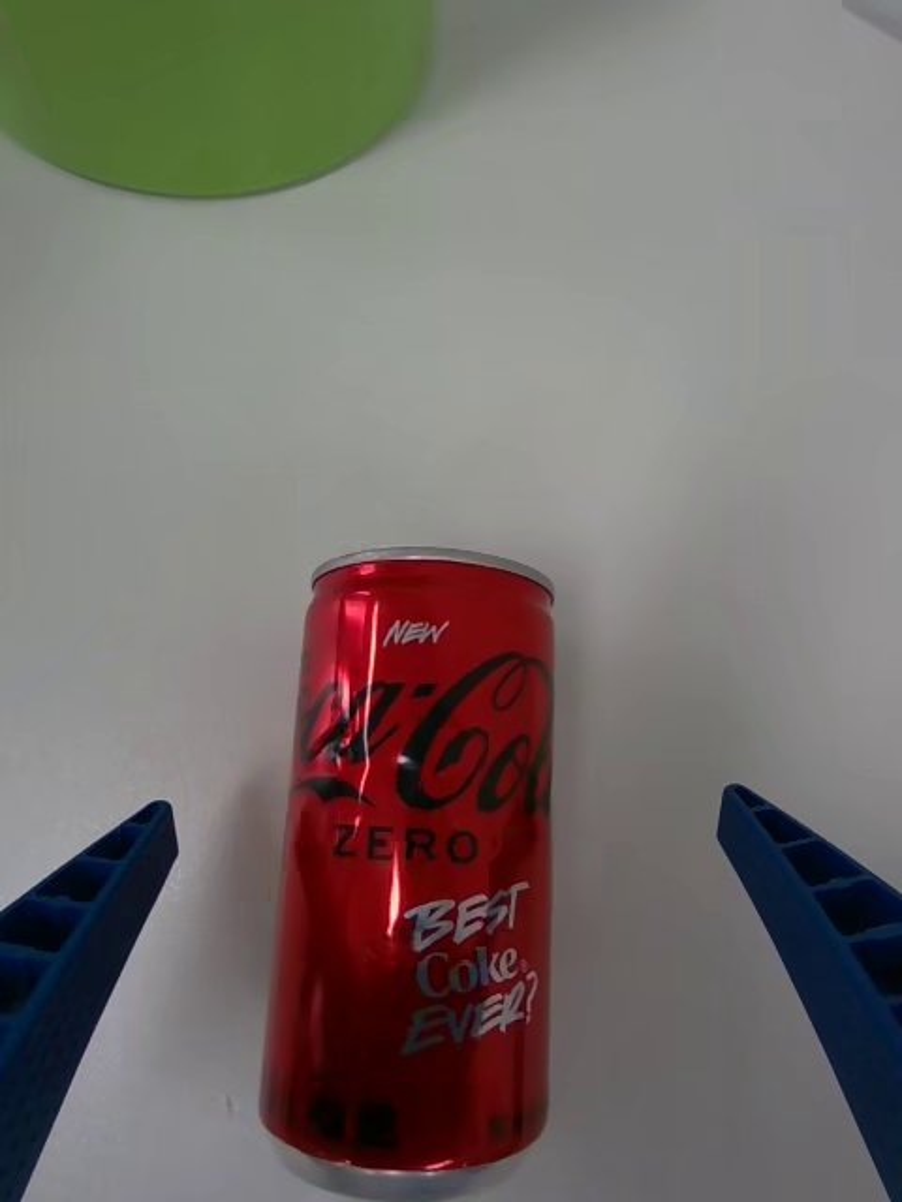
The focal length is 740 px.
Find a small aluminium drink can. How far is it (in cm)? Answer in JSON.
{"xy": [418, 876], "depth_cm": 12.1}
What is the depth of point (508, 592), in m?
0.14
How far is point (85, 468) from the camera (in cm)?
18.4
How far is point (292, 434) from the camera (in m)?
0.19
